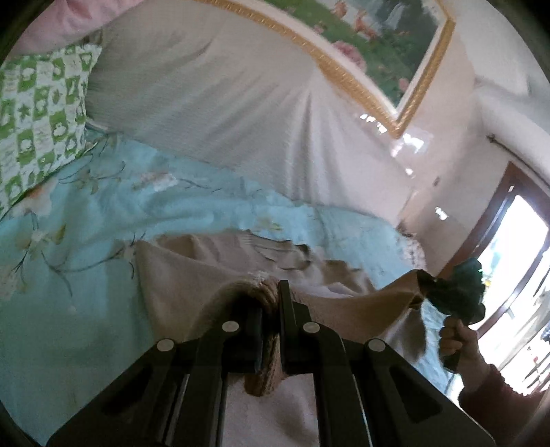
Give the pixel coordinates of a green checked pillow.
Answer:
[38,117]

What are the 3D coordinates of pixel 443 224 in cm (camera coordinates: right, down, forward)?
(160.9, -5.1, 149.8)

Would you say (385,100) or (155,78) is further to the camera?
(385,100)

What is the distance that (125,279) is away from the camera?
0.20m

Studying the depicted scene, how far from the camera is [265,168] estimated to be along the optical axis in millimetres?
522

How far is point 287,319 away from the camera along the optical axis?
83 millimetres

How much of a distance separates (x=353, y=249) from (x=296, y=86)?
1.517ft

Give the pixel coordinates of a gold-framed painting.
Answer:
[378, 45]

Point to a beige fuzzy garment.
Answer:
(193,275)

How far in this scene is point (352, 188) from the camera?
2.366ft

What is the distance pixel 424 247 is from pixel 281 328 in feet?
7.00

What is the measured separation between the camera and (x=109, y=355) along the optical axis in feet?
0.43

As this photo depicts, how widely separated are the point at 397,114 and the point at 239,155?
809 mm

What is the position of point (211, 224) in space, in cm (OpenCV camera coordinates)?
(-10.0, -1.0, 35.1)

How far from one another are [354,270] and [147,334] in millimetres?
431

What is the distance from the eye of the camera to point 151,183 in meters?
0.33

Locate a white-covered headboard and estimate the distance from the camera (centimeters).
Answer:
(223, 89), 33.3 centimeters

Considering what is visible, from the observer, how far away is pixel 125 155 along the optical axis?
0.32 meters

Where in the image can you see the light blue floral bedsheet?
(69, 220)

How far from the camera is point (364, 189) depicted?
0.76 meters

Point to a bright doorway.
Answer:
(516, 275)

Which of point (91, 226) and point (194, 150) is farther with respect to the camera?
point (194, 150)

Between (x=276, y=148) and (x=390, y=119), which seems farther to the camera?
(x=390, y=119)
